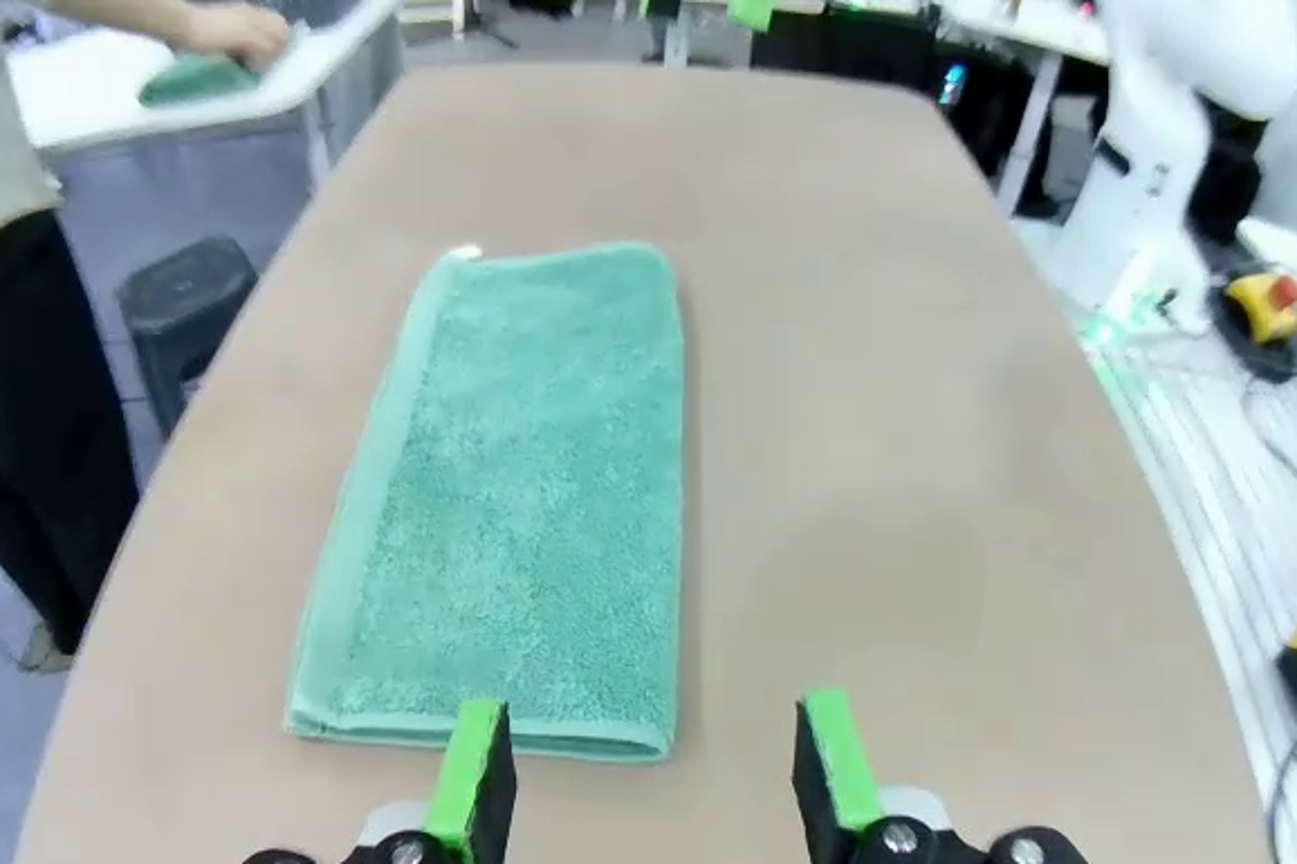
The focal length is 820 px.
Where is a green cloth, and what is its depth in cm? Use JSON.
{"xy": [499, 564], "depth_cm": 38.3}
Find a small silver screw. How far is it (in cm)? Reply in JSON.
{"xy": [1026, 851], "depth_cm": 9.8}
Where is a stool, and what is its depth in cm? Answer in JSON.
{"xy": [178, 301], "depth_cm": 126.8}
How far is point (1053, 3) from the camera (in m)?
1.680
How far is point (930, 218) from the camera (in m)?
0.629
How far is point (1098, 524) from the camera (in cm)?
42.3
